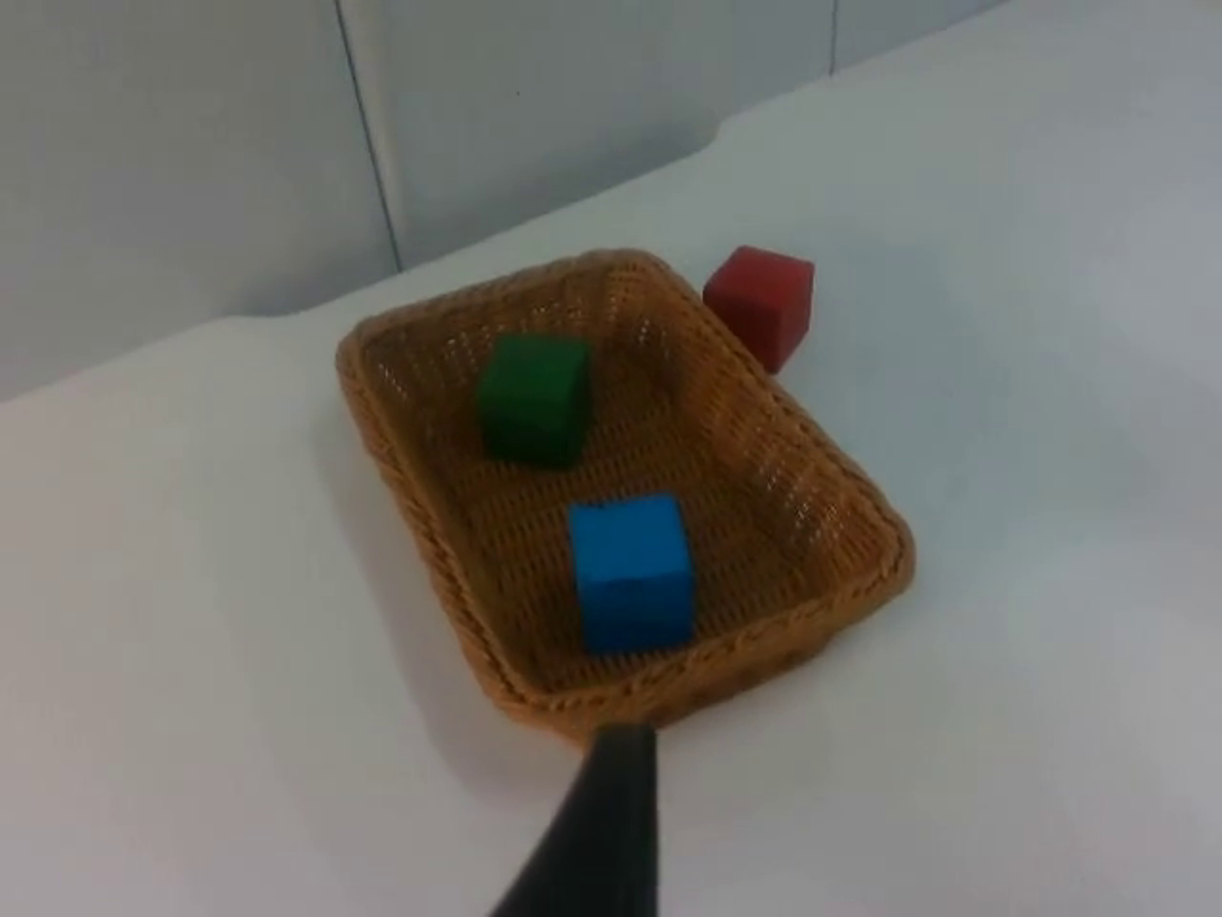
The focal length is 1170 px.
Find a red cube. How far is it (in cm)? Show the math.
Position in the image: (760, 291)
Edge pixels: (729, 257), (805, 333)
Size in pixels = √((805 − 729)² + (333 − 257)²) = 107 px
Actual size ≈ 6.4 cm
Distance from the camera = focal length × actual size ÷ size in pixels = 1170 × 6.4 ÷ 107 = 70.0 cm
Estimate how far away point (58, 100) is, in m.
0.64
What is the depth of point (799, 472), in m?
0.56
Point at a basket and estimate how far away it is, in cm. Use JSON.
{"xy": [799, 545], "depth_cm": 56.5}
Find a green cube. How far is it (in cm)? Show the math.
Position in the image: (531, 396)
Edge pixels: (534, 335), (534, 465)
Size in pixels = 465 − 335 = 130 px
Actual size ≈ 6.9 cm
Distance from the camera = focal length × actual size ÷ size in pixels = 1170 × 6.9 ÷ 130 = 62.1 cm
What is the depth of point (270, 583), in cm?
59.4
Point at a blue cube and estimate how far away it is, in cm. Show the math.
Position in the image: (631, 543)
Edge pixels: (625, 501), (643, 650)
Size in pixels = √((643 − 625)² + (650 − 501)²) = 150 px
Actual size ≈ 6.9 cm
Distance from the camera = focal length × actual size ÷ size in pixels = 1170 × 6.9 ÷ 150 = 53.8 cm
